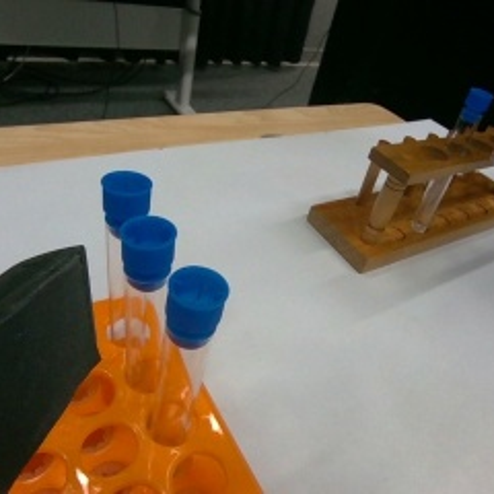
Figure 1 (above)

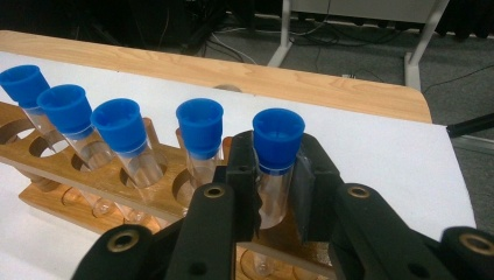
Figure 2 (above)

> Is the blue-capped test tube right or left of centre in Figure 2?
left
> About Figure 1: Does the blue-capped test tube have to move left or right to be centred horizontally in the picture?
left
